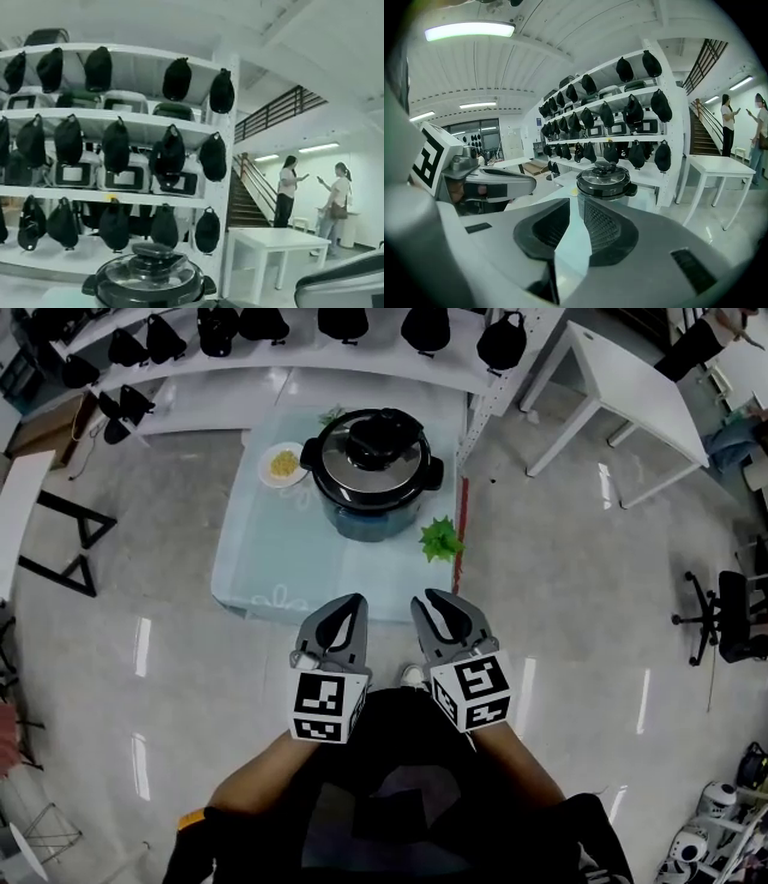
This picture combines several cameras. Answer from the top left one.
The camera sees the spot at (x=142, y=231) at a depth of 166 centimetres.
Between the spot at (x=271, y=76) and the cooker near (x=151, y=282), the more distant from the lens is the spot at (x=271, y=76).
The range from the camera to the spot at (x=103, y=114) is 95 centimetres.
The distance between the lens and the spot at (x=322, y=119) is 352 centimetres.
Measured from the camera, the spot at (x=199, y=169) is 120 centimetres away.
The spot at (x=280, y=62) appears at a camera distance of 204 centimetres.
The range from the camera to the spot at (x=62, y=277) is 123 centimetres.
